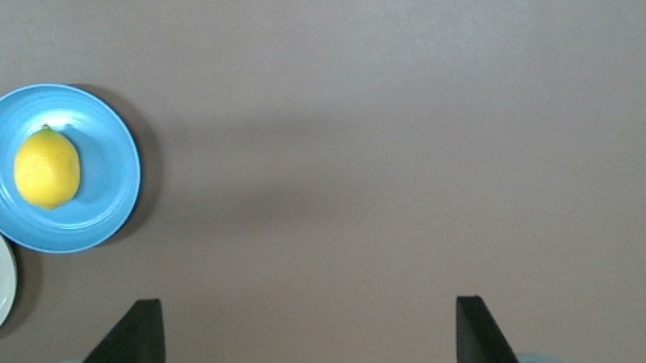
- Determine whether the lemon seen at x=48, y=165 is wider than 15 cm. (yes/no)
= No
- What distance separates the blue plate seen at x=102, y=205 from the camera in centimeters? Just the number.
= 58.7
